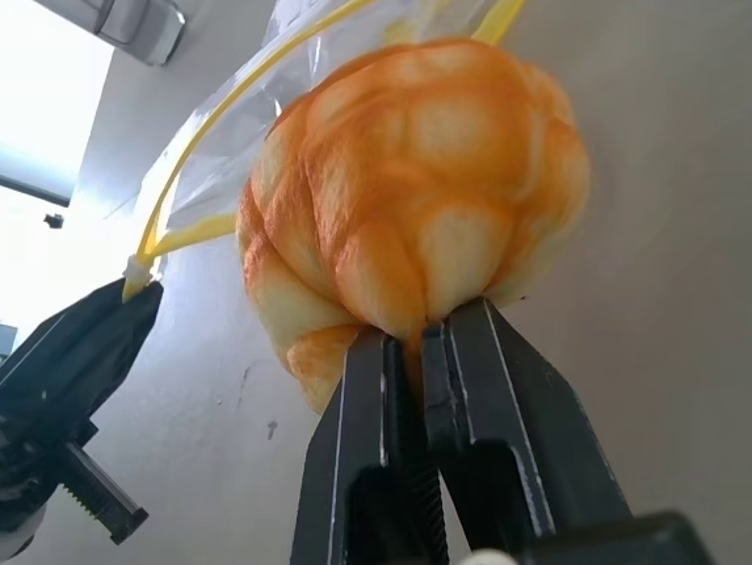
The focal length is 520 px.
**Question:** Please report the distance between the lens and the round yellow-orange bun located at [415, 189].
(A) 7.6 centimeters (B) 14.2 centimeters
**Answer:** (A)

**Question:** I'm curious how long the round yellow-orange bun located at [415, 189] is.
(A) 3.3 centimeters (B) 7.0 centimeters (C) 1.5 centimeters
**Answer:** (B)

